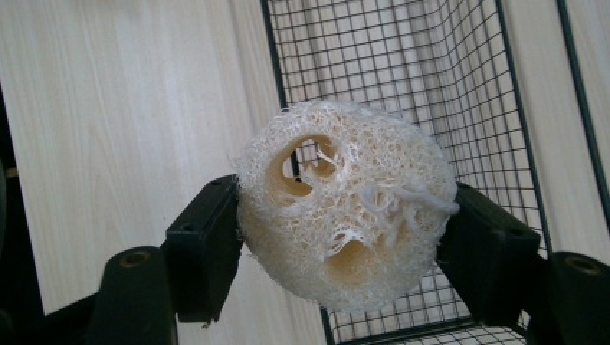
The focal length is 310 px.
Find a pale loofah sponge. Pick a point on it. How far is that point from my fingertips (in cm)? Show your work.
Where the fingertips would meet: at (329, 190), depth ≈ 11.2 cm
Pale loofah sponge: at (344, 227), depth ≈ 7.6 cm
Forward = object depth - fingertip depth = 7.6 - 11.2 = -3.6 cm
Right of the fingertips ≈ 0.1 cm
Down from the fingertips ≈ 0.7 cm
Distance = sqrt(forward^2 + right^2 + down^2) = sqrt((-3.6)^2 + 0.1^2 + 0.7^2) = 3.7 cm
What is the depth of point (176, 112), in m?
0.273
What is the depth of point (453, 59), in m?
0.271
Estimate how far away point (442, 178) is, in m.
0.075
